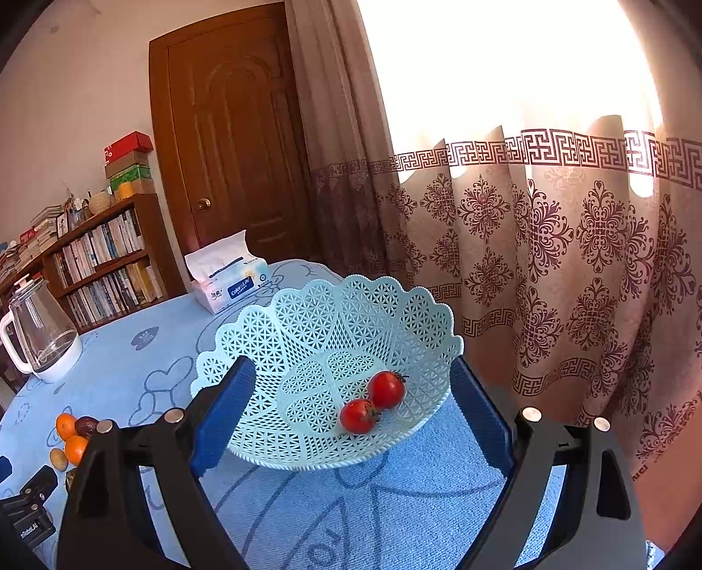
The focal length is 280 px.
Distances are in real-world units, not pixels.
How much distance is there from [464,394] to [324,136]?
1061 millimetres

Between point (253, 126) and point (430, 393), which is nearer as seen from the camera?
point (430, 393)

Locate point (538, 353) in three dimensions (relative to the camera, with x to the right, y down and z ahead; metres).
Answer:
(0.313, 0.114, 0.371)

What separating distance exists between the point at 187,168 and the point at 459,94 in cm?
130.1

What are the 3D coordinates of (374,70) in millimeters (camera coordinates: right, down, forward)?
(71, -631, 625)

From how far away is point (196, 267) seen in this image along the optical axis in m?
0.419

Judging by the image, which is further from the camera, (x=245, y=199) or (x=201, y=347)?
(x=245, y=199)

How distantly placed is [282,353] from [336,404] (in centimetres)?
8.8

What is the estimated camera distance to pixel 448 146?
0.486 m

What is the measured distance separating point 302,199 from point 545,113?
4.185 ft

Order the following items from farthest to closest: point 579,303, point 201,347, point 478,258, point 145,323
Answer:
1. point 478,258
2. point 145,323
3. point 579,303
4. point 201,347

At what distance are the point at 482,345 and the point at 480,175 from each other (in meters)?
0.415

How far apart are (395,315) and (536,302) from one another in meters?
0.254

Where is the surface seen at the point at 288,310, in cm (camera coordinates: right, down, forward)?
(-6.9, 2.8, 29.6)

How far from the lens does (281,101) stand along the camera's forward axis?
3.867 feet

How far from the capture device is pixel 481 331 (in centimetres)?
62.3

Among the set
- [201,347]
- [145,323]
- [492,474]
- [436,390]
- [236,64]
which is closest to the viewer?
[492,474]

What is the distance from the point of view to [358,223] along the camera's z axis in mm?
1057

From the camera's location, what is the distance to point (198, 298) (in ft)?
1.470

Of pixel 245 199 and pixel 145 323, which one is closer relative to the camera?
pixel 145 323

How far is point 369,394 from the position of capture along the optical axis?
0.200 meters

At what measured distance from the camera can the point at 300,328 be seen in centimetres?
29.3

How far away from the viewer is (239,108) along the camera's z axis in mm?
1126
